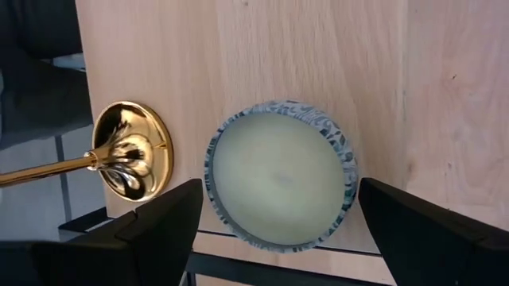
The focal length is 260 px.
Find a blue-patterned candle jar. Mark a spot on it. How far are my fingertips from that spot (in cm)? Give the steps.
Where the fingertips would meet: at (280, 187), depth ≈ 10.9 cm
Blue-patterned candle jar: at (277, 175), depth ≈ 9.8 cm
Forward = object depth - fingertip depth = 9.8 - 10.9 = -1.1 cm
Right of the fingertips ≈ -0.2 cm
Down from the fingertips ≈ -0.7 cm
Straight-line distance = sqrt(forward^2 + right^2 + down^2) = sqrt((-1.1)^2 + (-0.2)^2 + (-0.7)^2) = 1.3 cm
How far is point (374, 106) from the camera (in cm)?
11.3
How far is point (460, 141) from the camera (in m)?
0.22
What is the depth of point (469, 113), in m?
0.22
